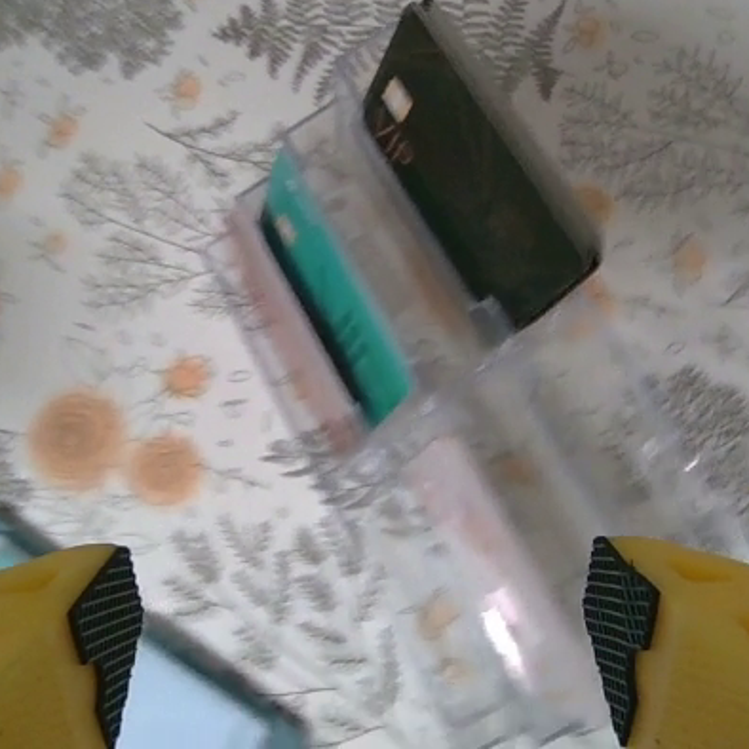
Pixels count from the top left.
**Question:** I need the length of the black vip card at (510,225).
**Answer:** roughly 8.7 cm

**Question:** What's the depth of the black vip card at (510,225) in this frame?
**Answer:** roughly 20.3 cm

